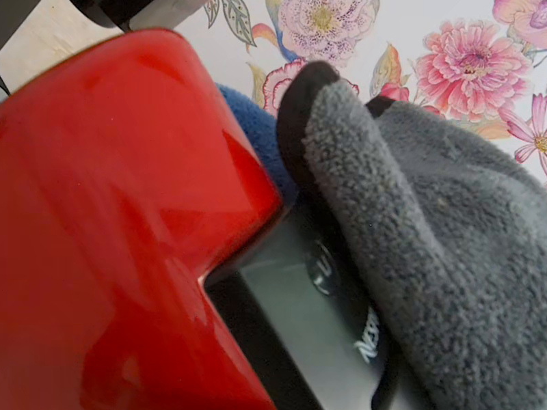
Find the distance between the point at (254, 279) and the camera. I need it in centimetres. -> 9.8 cm
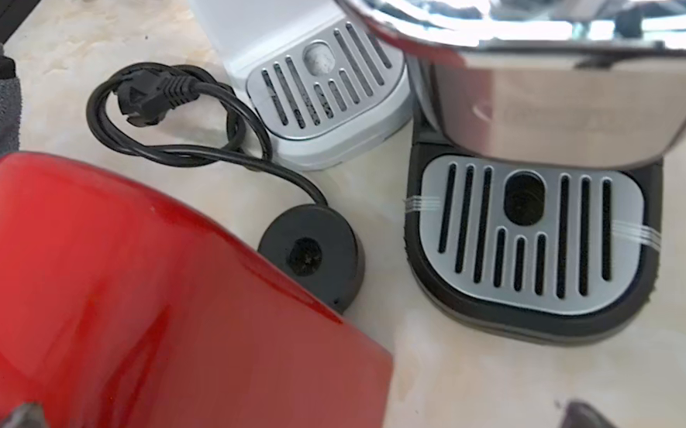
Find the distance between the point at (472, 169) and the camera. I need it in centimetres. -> 28.5 cm
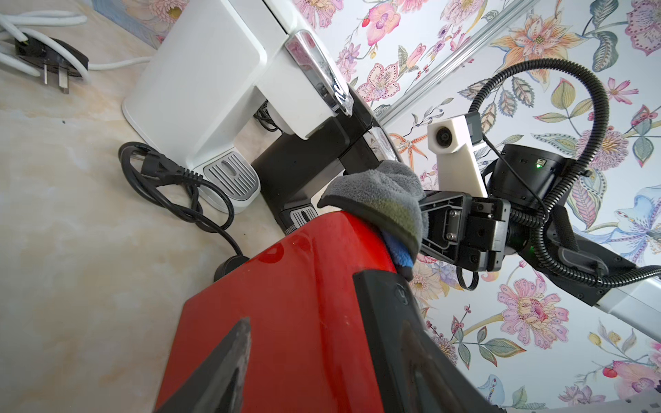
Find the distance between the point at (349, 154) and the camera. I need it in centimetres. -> 38.6 cm
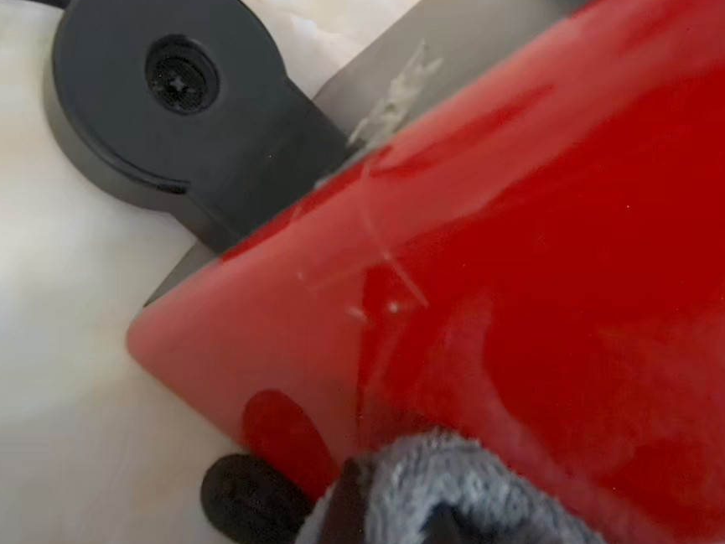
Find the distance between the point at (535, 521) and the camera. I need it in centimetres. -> 8.8 cm
